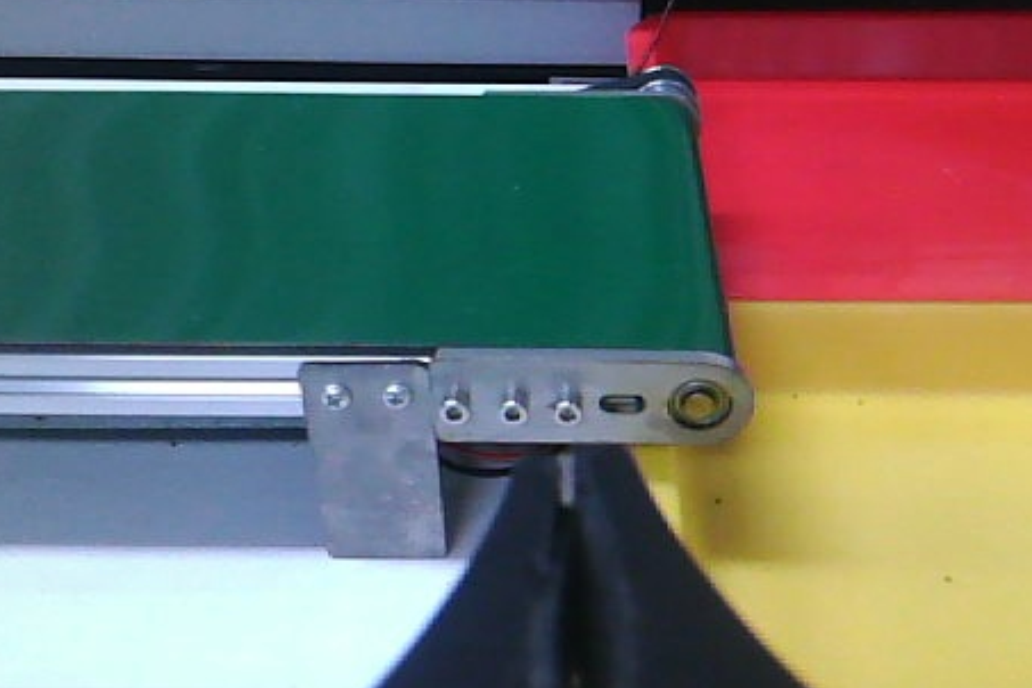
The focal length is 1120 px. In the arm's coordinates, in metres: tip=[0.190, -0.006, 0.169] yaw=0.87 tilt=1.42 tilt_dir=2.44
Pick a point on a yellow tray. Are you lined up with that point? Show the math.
Yellow tray: at (1003, 522)
Going straight down, the gripper lands: below the picture
Error right in the picture ≈ 0.118 m
Error up in the picture ≈ 0.157 m
Picture right, in the arm's axes = (cos(yaw), sin(yaw)) = (cos(0.87), sin(0.87)) = (0.645, 0.764)
Picture up, in the arm's axes = (-sin(yaw), cos(yaw)) = (-0.764, 0.645)
Move = error right × picture right + error up × picture up = 0.118 × (0.645, 0.764) + 0.157 × (-0.764, 0.645) = (-0.044, 0.191) m
New position = tip + move = (0.190, -0.006) + (-0.044, 0.191) = (0.146, 0.185) m
Length of the move = √((-0.044)² + 0.191²) = 0.196 m
Lined up (within 0.02 m)? 0.196 ≥ 0.02, so no
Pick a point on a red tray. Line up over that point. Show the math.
Red tray: at (901, 156)
Going straight down, the gripper lands: below the picture
Error right in the picture ≈ 0.145 m
Error up in the picture ≈ 0.380 m
Picture right, in the arm's axes = (cos(yaw), sin(yaw)) = (cos(0.87), sin(0.87)) = (0.645, 0.764)
Picture up, in the arm's axes = (-sin(yaw), cos(yaw)) = (-0.764, 0.645)
Move = error right × picture right + error up × picture up = 0.145 × (0.645, 0.764) + 0.380 × (-0.764, 0.645) = (-0.197, 0.356) m
New position = tip + move = (0.190, -0.006) + (-0.197, 0.356) = (-0.007, 0.350) m
Length of the move = √((-0.197)² + 0.356²) = 0.407 m
Lined up already (within 0.02 m)? 0.407 ≥ 0.02, so no
